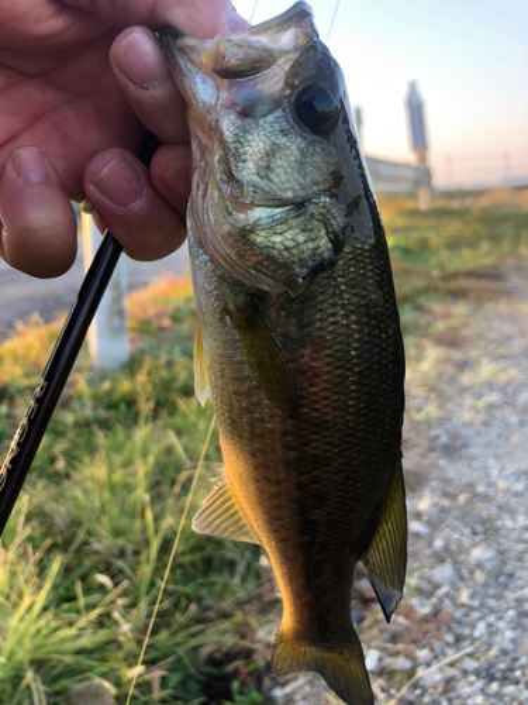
Looking through the camera, the white post seen at <109, 308> is about 273 cm away.
